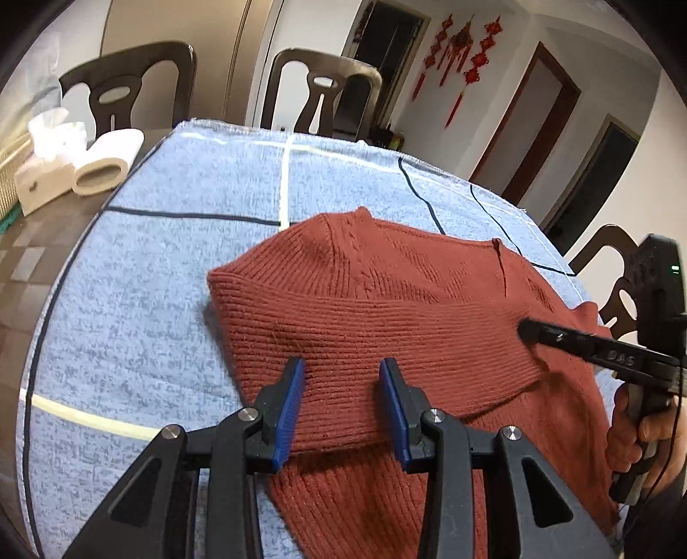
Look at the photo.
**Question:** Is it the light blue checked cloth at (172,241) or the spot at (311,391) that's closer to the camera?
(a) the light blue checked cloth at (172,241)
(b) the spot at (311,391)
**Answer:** (b)

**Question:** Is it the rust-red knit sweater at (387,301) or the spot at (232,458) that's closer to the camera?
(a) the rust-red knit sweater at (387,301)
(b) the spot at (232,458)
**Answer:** (b)

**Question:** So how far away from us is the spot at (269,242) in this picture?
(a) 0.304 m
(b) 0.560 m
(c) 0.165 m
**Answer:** (c)

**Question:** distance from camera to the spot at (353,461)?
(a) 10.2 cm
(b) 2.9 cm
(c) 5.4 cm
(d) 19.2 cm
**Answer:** (a)

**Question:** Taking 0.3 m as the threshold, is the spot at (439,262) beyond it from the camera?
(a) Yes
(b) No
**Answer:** (b)

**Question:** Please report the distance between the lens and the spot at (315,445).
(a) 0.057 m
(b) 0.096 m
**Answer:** (b)

